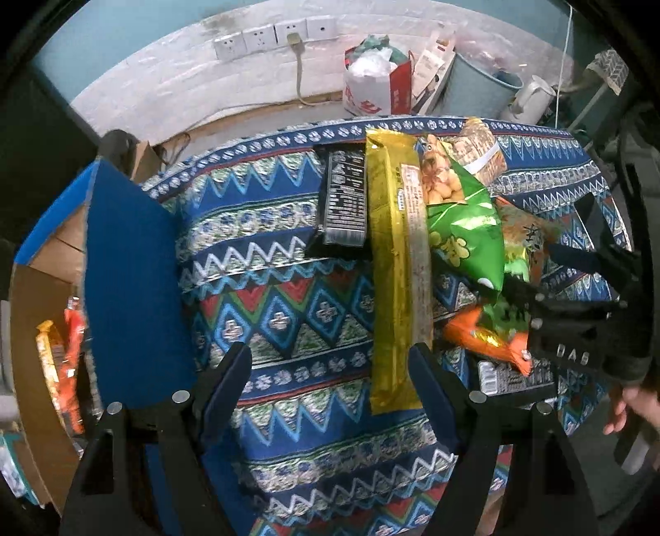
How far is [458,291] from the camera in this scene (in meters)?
0.21

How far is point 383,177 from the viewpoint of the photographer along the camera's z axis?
0.569 feet

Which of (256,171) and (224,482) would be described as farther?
(256,171)

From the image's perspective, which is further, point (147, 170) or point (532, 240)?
point (147, 170)

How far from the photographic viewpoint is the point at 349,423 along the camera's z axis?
17.1cm

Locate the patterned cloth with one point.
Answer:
[289, 313]

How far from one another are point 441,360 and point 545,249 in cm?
14.2

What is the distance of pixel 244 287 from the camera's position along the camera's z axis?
186 mm

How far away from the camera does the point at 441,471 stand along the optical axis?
153 mm

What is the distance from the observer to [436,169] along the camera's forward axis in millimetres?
157

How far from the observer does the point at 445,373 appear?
83mm

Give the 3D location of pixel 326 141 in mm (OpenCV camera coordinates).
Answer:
(-2, -132, 220)

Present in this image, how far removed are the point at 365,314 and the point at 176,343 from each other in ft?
0.50

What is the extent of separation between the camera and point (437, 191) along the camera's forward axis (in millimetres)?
162

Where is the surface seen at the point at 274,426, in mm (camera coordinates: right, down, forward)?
(-39, 110, 161)

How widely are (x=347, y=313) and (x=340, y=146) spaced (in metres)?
0.14

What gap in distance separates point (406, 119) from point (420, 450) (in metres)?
0.32
